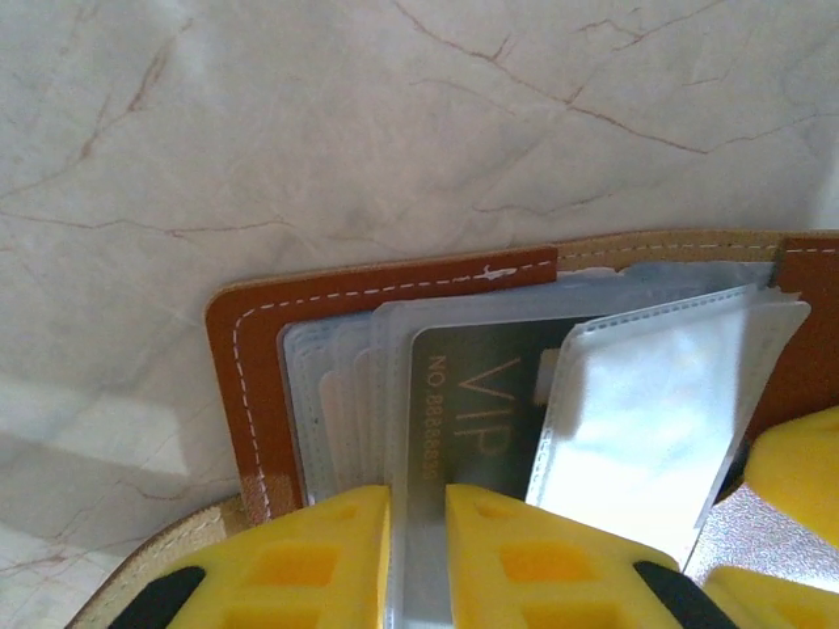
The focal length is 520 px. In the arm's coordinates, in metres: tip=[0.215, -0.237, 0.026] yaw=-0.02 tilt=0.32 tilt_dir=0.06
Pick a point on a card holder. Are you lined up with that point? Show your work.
Card holder: at (367, 295)
Going straight down, the gripper lands at: (416, 510)
Error right in the image ≈ -0.006 m
Error up in the image ≈ 0.040 m
Image right, in the arm's axes = (cos(yaw), sin(yaw)) = (cos(-0.02), sin(-0.02)) = (1.000, -0.020)
Image up, in the arm's axes = (-sin(yaw), cos(yaw)) = (0.020, 1.000)
Move = error right × image right + error up × image up = -0.006 × (1.000, -0.020) + 0.040 × (0.020, 1.000) = (-0.005, 0.040) m
Target = tip + move = (0.215, -0.237) + (-0.005, 0.040) = (0.210, -0.197) m
Length of the move = √((-0.005)² + 0.040²) = 0.040 m
Lined up (within 0.02 m)? 0.040 ≥ 0.02, so no
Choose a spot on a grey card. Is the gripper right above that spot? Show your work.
Grey card: at (471, 393)
Going straight down, the gripper lands at: (416, 510)
Error right in the image ≈ 0.008 m
Error up in the image ≈ 0.025 m
Image right, in the arm's axes = (cos(yaw), sin(yaw)) = (cos(-0.02), sin(-0.02)) = (1.000, -0.020)
Image up, in the arm's axes = (-sin(yaw), cos(yaw)) = (0.020, 1.000)
Move = error right × image right + error up × image up = 0.008 × (1.000, -0.020) + 0.025 × (0.020, 1.000) = (0.009, 0.025) m
Target = tip + move = (0.215, -0.237) + (0.009, 0.025) = (0.224, -0.212) m
Length of the move = √(0.009² + 0.025²) = 0.027 m
Lined up (within 0.02 m)? 0.027 ≥ 0.02, so no
